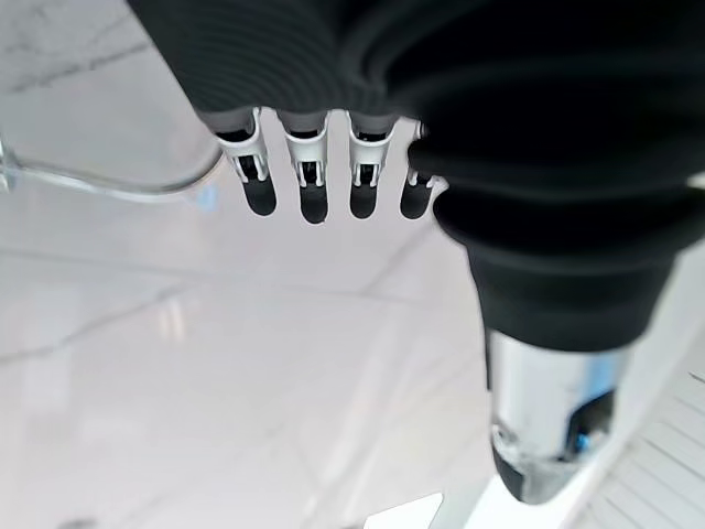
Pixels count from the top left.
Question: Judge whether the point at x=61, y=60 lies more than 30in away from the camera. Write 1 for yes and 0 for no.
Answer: 0

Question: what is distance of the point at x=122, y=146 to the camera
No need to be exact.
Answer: 17in

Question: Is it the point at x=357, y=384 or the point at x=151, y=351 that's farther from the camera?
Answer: the point at x=357, y=384

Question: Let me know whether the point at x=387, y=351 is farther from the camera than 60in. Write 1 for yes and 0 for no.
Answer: 0

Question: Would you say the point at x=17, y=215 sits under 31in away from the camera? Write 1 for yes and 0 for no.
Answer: 1

